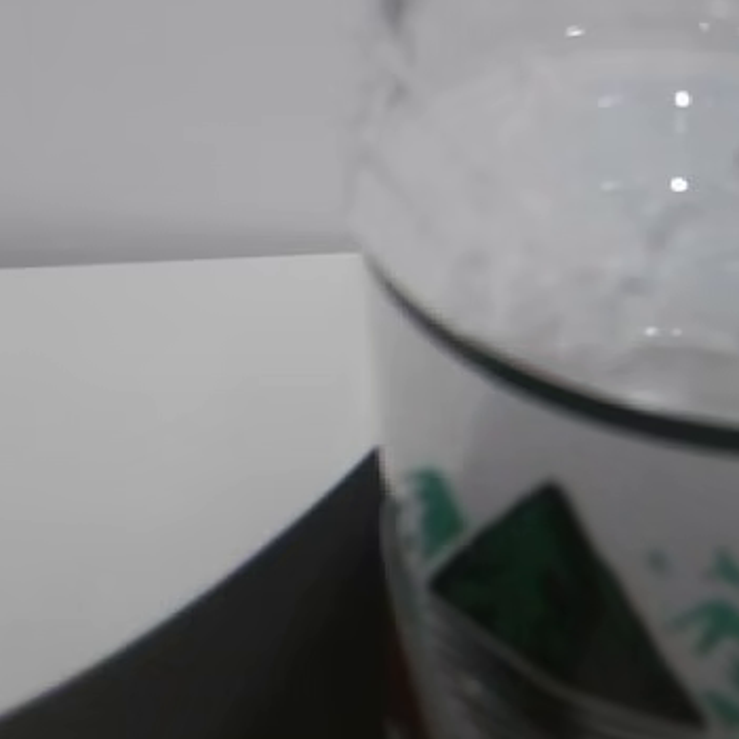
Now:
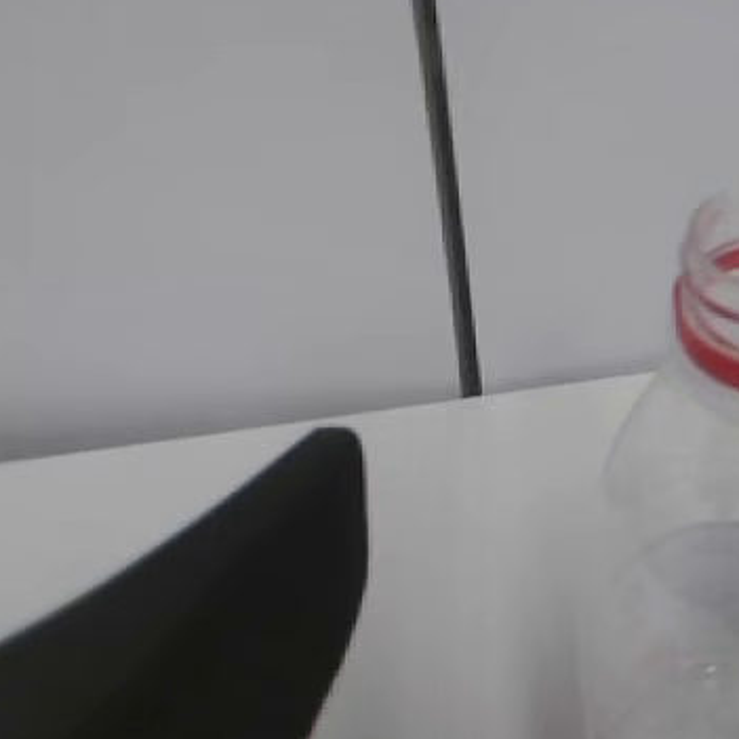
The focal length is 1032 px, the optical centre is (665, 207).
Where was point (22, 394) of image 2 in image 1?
out of view
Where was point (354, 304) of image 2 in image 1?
[238, 103]
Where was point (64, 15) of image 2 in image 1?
out of view
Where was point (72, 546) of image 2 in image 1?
out of view
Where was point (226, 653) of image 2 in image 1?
on the gripper
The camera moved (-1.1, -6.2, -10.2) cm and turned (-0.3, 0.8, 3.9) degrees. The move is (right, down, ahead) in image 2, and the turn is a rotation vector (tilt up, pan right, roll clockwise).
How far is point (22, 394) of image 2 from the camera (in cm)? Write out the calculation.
Same point in image 1: out of view, so can't triangulate
Estimated depth ≈ 40.3 cm
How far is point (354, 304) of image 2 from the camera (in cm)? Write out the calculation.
Same point in image 1: (238, 103)
Lens distortion: small
With the camera's turn undone = (238, 103) rotated by (0.3, -0.8, -3.9) degrees = (215, 127)
Disparity in y = 127 - 304 = -177 px
Pixels from centre = 127 - 207 = -80 px
Depth = (focal length · move down - pixels from centre · move ahead) / disparity = (1032 · (-6.2) - (-80) · (-10.2)) / (-177) = (-6398.4 - 816) / (-177) = -7214.4 / (-177) = 40.8 cm
